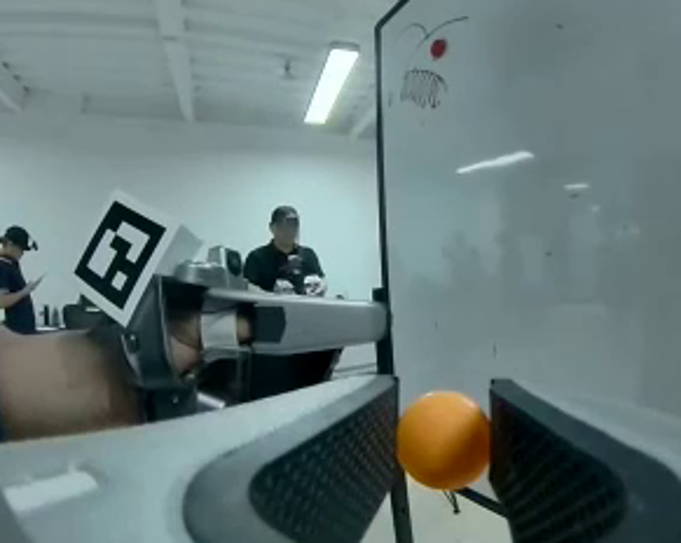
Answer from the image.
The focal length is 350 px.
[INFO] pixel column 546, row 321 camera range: 0.352 metres
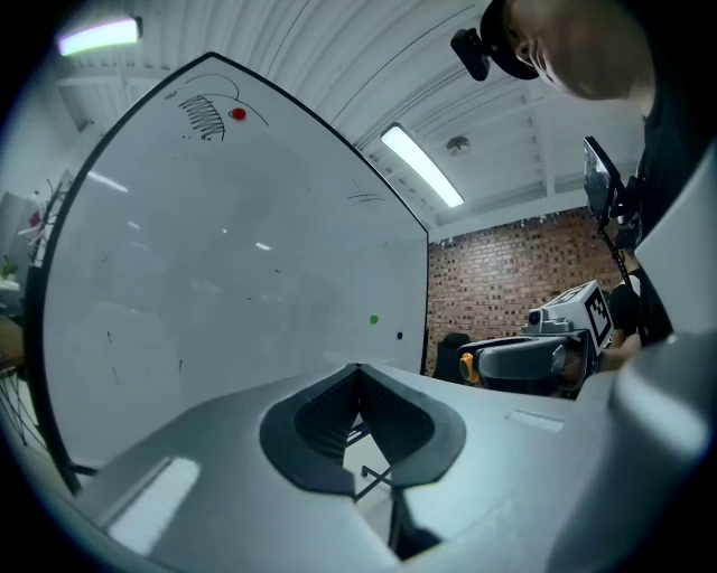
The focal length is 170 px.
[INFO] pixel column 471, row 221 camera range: 2.130 metres
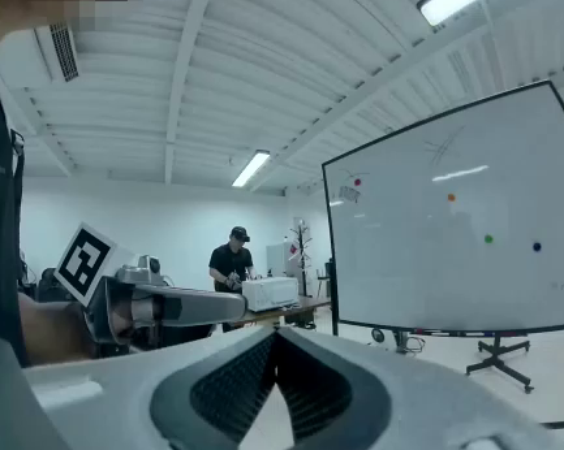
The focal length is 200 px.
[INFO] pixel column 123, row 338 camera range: 0.142 metres
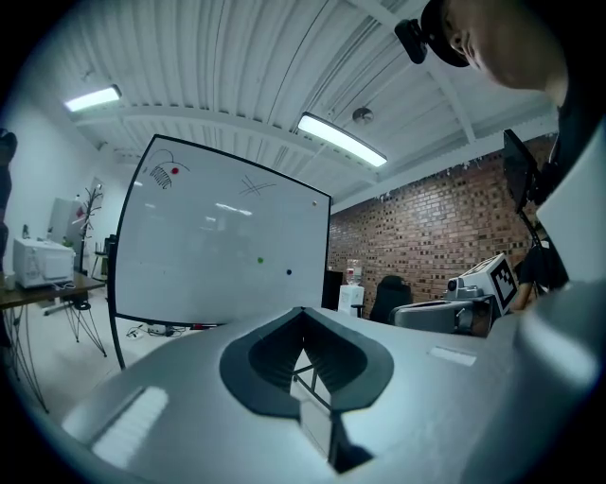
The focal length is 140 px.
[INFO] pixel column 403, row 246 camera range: 1.840 metres
